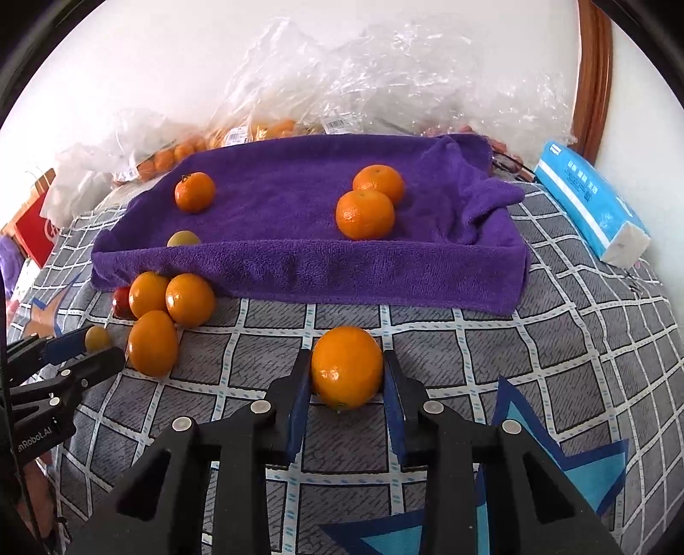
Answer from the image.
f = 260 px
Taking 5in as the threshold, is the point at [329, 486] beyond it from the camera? nope
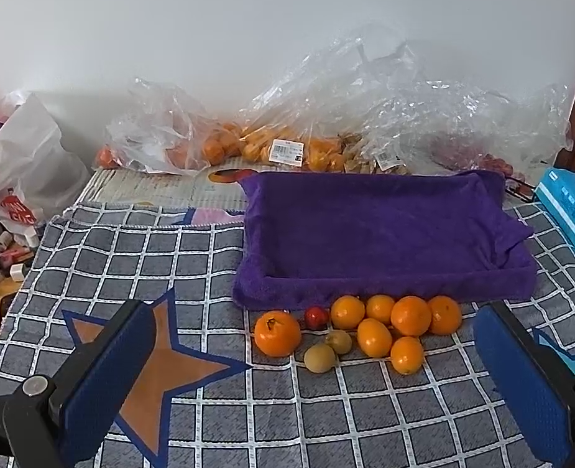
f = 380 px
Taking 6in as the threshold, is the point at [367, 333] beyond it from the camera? yep
